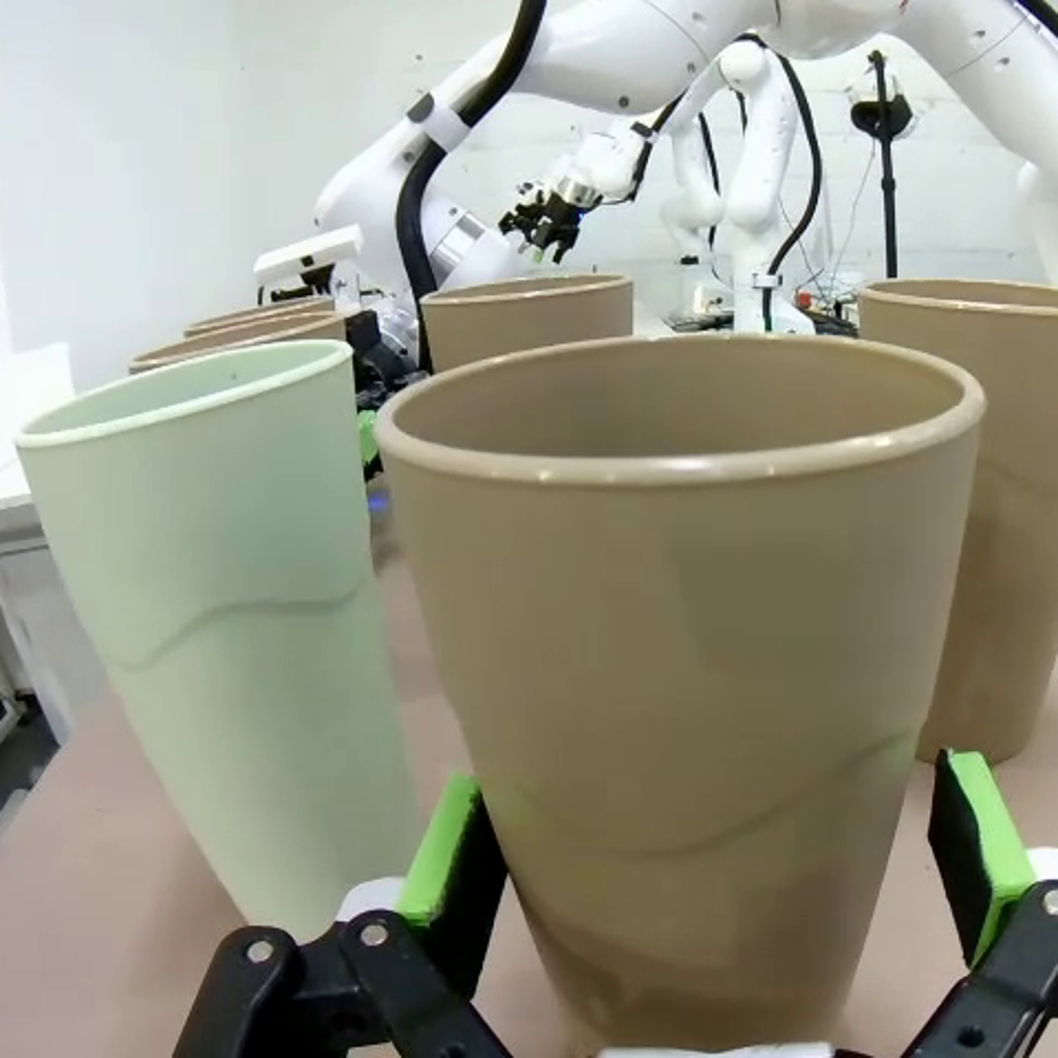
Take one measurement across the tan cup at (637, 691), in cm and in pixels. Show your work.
Physical size ~ 6.2 cm
Edge pixels: (446, 691), (931, 691)
Size in the image = 931 - 446 = 485 px
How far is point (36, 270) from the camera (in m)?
1.333
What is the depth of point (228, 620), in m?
0.152
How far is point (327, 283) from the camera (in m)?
0.490
